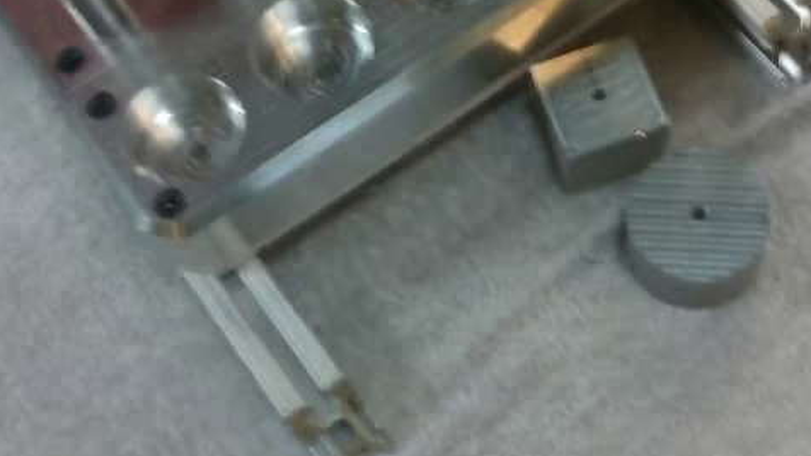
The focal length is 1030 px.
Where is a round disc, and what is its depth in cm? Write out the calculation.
Location: (699, 230)
Edges: (695, 150), (695, 307)
Apparent size = 307 − 150 = 157 px
Physical size ≈ 5.5 cm
Distance = focal length × physical size / apparent size = 1030 × 5.5 / 157 = 36.1 cm
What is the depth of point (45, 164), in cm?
41.3
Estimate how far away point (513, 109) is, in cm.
40.7
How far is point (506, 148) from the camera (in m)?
0.402
